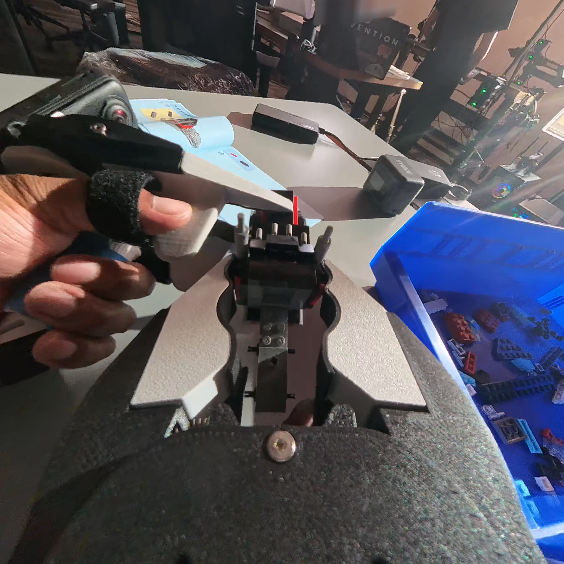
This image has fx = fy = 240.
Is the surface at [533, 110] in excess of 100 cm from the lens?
yep

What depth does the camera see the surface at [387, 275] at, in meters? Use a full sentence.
Relative to the camera, the surface at [387, 275] sits at a depth of 0.224 m.

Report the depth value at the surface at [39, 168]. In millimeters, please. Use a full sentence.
The surface at [39, 168] sits 123 mm from the camera.

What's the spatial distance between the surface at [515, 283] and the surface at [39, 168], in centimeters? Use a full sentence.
The straight-line distance between the surface at [515, 283] and the surface at [39, 168] is 45.7 cm.

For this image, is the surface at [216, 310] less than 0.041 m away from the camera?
nope

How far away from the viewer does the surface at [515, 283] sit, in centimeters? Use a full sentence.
Measured from the camera, the surface at [515, 283] is 29.9 cm away.

